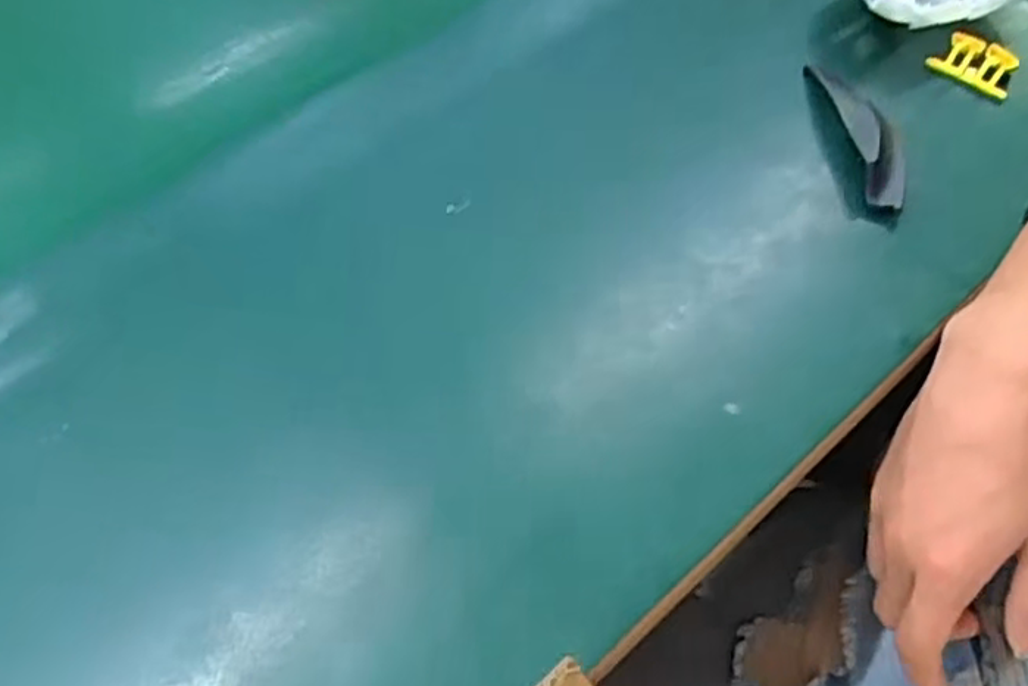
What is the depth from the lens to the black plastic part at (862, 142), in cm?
46.3
